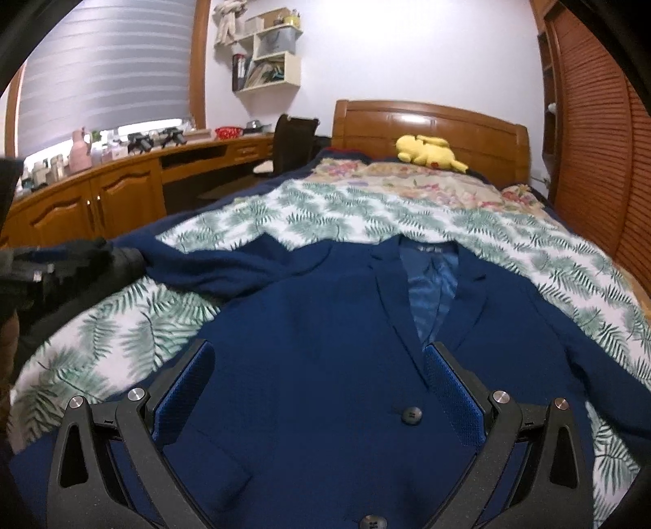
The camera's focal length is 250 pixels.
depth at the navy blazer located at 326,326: 272 millimeters
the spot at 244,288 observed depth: 320 millimeters
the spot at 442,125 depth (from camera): 1340 millimeters
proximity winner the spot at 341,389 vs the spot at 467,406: the spot at 467,406
